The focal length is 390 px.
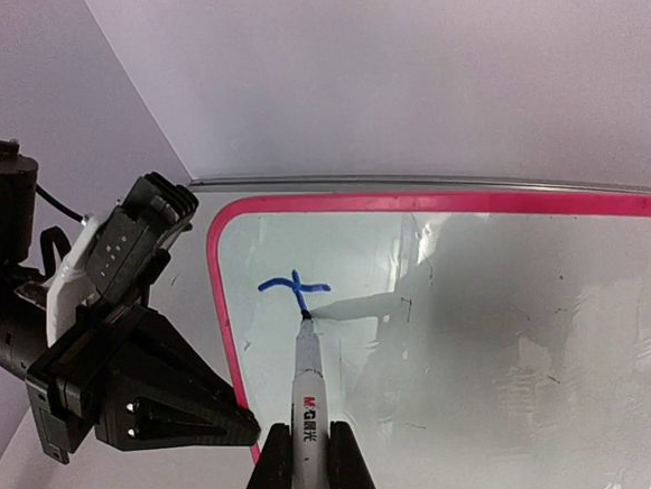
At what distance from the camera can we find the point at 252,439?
0.568 ft

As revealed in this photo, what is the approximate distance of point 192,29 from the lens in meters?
0.49

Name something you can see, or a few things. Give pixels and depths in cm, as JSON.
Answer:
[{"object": "marker", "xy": [308, 393], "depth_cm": 10.0}]

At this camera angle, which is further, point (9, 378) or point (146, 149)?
point (146, 149)

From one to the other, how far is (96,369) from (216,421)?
62 millimetres

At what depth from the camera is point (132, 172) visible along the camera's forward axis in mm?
641

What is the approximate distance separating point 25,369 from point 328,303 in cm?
16.2

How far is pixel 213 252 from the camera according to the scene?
0.15 metres

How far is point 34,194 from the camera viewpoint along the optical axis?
165 millimetres

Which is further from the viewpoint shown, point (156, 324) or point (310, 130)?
point (310, 130)

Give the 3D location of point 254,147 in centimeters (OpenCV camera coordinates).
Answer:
(-12.0, -16.5, 63.6)

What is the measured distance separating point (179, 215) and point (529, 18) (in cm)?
41.0

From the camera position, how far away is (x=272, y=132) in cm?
59.9

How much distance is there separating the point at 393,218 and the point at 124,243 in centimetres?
9.7

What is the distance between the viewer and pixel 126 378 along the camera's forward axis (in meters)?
0.15

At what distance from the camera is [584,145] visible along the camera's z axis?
1.329ft

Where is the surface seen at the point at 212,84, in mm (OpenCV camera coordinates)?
(-179, -255, 562)

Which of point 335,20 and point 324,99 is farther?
point 324,99
